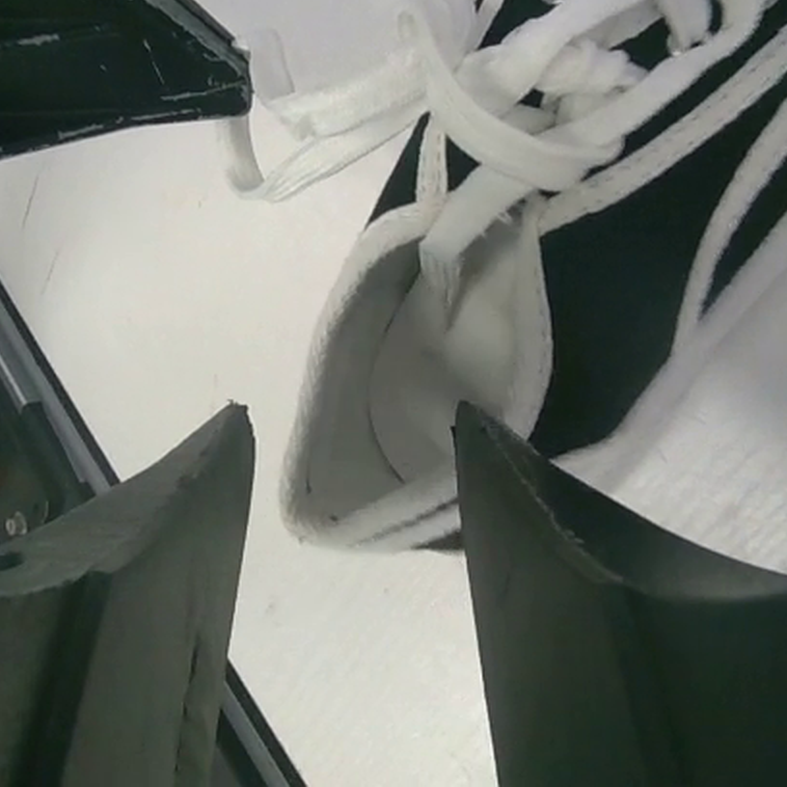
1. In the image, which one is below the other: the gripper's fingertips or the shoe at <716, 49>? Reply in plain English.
The gripper's fingertips appear below the shoe at <716, 49> in the image.
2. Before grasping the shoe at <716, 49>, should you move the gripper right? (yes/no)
Yes.
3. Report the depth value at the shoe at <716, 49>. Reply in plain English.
About 136 mm from the camera.
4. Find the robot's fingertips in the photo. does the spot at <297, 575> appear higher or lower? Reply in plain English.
In the photo, the spot at <297, 575> appears lower than the robot's fingertips.
